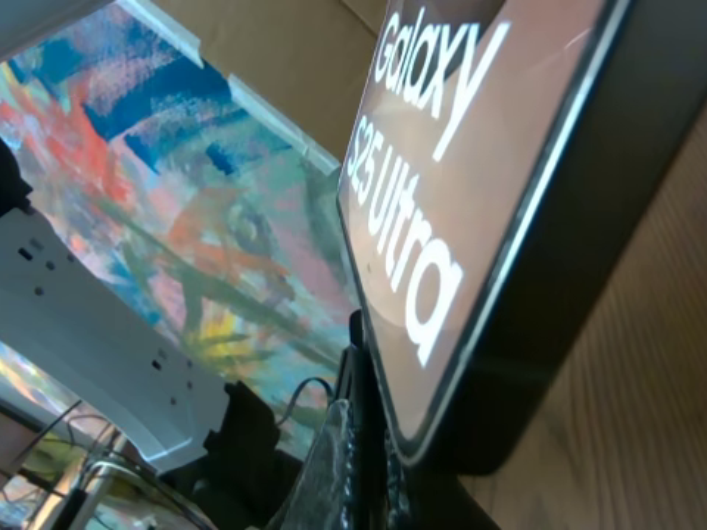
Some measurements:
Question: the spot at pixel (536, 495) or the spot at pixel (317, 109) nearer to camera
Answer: spot at pixel (536, 495)

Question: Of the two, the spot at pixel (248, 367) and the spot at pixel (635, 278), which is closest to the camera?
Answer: spot at pixel (635, 278)

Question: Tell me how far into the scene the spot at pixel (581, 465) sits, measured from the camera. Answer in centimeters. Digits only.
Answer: 28.6

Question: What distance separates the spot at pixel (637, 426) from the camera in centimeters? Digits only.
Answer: 27.4

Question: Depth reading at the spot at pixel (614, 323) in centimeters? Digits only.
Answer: 32.7

